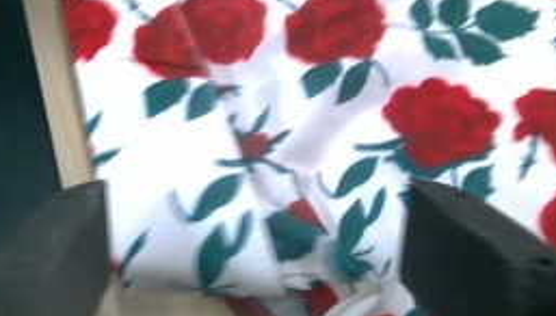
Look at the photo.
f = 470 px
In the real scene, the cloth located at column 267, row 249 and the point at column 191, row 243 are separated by 0.02 m, point to point.
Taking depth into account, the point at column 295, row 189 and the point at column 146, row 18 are 0.09 m apart.
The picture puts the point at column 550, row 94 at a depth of 0.16 m.
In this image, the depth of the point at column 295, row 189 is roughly 0.15 m.
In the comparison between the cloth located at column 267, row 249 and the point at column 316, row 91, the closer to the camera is the cloth located at column 267, row 249.
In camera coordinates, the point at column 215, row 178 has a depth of 0.14 m.
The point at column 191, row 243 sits 0.13 m from the camera.
